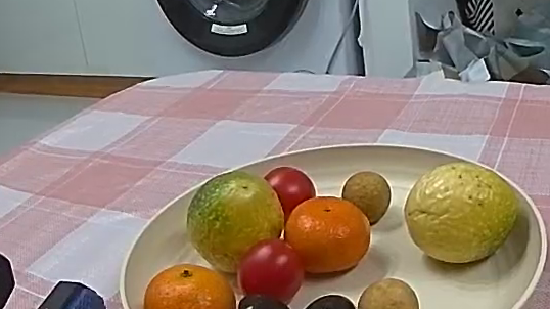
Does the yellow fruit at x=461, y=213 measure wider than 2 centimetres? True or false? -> True.
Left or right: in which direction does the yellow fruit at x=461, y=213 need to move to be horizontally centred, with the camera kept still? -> left
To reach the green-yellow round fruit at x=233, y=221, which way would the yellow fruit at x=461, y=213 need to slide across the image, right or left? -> left
